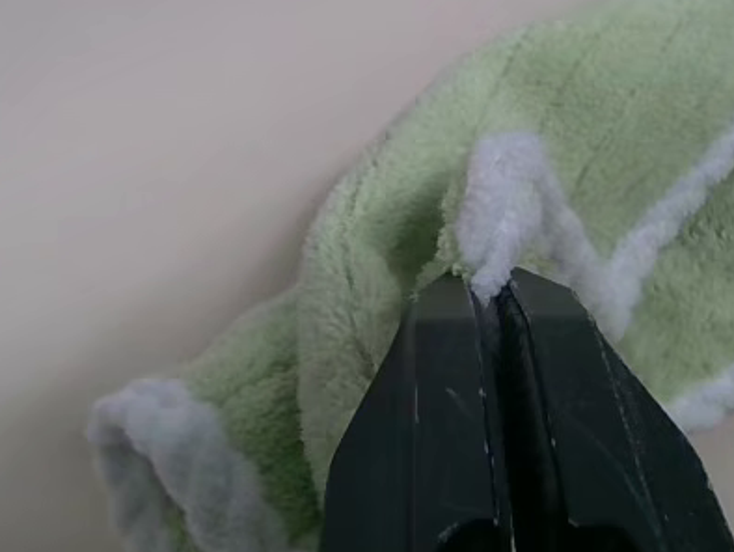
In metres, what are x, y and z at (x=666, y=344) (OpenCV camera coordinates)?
(0.054, 0.012, 0.130)

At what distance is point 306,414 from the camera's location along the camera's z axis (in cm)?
9.9

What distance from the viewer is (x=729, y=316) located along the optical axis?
131 millimetres

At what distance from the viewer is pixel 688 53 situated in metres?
0.139

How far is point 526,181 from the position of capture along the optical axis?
100 mm

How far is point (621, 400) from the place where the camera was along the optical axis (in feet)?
0.221

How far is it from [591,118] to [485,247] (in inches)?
2.27

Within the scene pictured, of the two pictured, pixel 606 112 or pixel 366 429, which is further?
pixel 606 112

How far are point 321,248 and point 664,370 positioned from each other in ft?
0.213

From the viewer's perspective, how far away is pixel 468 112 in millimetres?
129

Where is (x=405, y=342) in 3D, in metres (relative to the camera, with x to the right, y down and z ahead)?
(0.004, 0.007, 0.074)

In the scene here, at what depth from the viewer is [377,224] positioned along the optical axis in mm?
114

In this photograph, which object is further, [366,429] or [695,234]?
[695,234]

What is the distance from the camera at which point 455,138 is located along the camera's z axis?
12.6 centimetres

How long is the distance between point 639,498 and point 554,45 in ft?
0.328

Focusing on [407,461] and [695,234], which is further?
[695,234]

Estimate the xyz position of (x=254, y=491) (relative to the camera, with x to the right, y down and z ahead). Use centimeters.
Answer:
(-1.5, 2.9, 10.3)

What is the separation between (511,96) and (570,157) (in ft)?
0.052

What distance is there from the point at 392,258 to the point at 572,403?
5.1 centimetres

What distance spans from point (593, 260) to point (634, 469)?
7.1 centimetres

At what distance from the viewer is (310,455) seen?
98 mm
